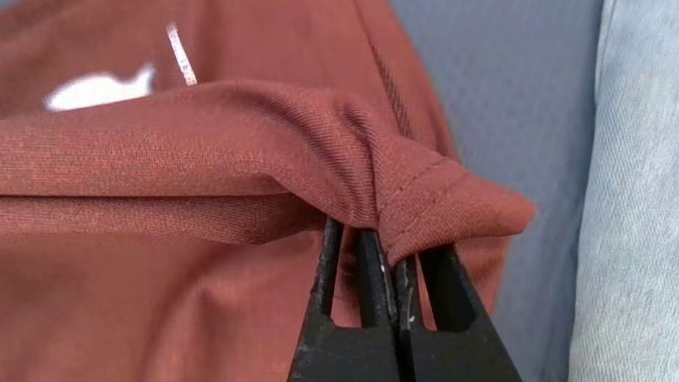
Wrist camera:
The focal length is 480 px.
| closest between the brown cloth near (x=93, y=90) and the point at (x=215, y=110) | the point at (x=215, y=110) |
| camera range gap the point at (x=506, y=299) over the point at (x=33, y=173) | 0.03m |
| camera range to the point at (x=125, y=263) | 0.19m |
